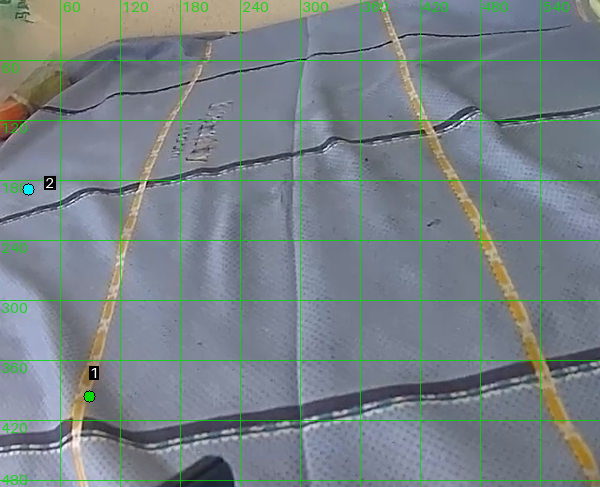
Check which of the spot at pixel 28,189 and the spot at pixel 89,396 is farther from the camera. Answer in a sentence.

The spot at pixel 28,189 is farther.

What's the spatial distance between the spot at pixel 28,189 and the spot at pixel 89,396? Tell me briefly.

Somewhere around 0.207 meters.

